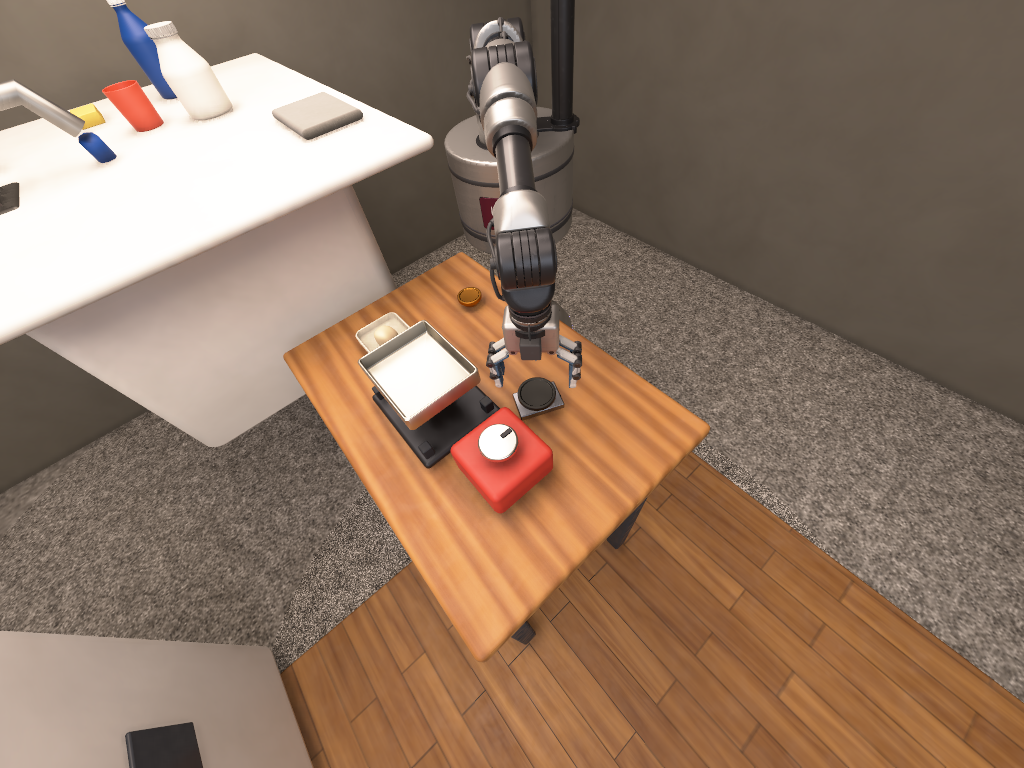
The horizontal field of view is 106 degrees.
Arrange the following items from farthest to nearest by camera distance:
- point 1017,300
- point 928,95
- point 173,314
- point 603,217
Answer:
point 603,217
point 1017,300
point 928,95
point 173,314

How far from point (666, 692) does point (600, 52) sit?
105.27 inches

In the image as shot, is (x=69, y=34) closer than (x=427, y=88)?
Yes

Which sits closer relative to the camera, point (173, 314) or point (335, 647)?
point (173, 314)

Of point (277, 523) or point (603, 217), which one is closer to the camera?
point (277, 523)

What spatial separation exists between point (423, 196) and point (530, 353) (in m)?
2.098

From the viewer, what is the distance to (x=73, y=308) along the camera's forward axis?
610 mm

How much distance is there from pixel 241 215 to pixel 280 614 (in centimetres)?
135.6

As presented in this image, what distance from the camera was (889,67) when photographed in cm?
123.5

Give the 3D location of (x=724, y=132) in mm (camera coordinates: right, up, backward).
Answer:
(939, 1112, -1704)

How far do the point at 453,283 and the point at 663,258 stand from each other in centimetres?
172.0

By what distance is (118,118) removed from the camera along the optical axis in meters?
1.107

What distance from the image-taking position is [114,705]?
73.8 cm

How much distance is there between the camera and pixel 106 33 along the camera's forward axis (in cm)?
125.6

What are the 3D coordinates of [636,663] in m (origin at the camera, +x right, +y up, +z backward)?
(0.377, -0.847, -1.168)

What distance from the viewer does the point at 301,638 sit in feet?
4.333

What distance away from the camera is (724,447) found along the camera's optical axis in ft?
5.134

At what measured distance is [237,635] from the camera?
1.346 m

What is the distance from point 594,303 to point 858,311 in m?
1.164

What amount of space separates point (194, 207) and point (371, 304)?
1.256 ft

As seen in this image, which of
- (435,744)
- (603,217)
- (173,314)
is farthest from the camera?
(603,217)

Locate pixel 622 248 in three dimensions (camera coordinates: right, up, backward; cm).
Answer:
(68.4, 83.8, -238.5)

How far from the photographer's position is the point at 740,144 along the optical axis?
168.3 centimetres
